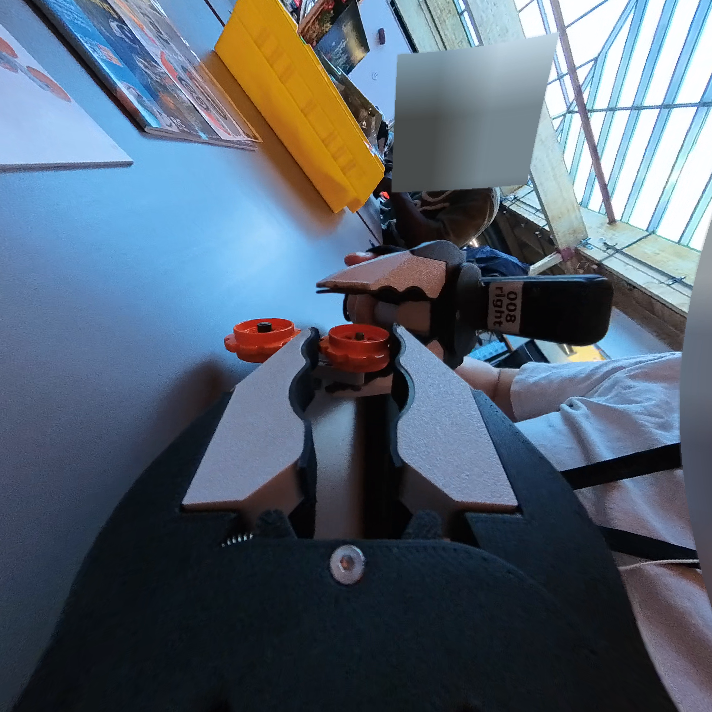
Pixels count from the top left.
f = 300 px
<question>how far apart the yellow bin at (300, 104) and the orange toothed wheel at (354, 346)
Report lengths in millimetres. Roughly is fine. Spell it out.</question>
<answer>four hundred seventy-five millimetres</answer>
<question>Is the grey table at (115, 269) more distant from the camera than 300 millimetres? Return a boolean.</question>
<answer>false</answer>
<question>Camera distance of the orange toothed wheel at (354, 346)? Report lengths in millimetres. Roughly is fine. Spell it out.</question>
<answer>one hundred thirty-six millimetres</answer>
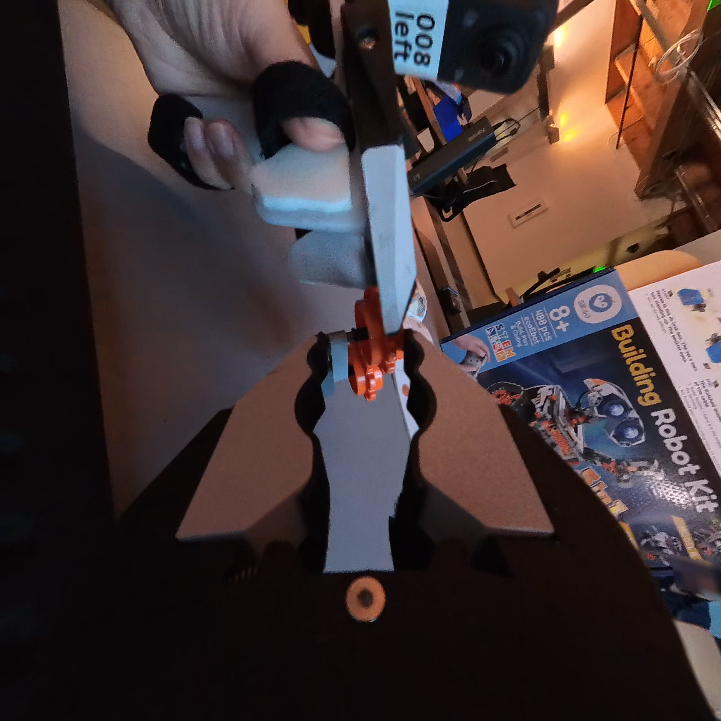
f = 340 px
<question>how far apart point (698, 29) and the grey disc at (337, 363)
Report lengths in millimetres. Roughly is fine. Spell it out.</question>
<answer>five thousand one hundred eighty-six millimetres</answer>
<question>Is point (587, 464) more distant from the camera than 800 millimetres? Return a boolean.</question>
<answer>false</answer>
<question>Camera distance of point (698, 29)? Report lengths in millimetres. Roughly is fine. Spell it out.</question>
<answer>three thousand four millimetres</answer>
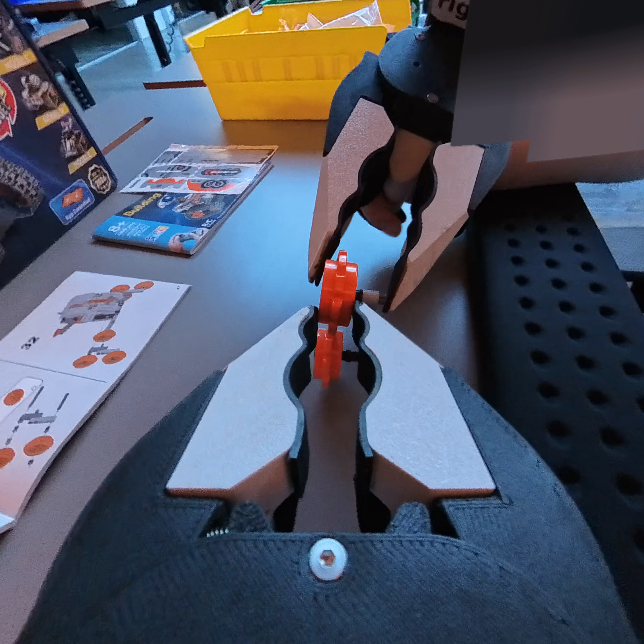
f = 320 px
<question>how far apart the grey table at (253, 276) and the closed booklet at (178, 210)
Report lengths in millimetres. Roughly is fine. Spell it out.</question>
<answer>one hundred fifty-two millimetres</answer>
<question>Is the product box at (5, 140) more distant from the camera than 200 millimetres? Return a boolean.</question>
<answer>true</answer>
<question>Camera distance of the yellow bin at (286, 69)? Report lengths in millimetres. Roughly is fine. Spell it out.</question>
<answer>four hundred fifty-eight millimetres</answer>
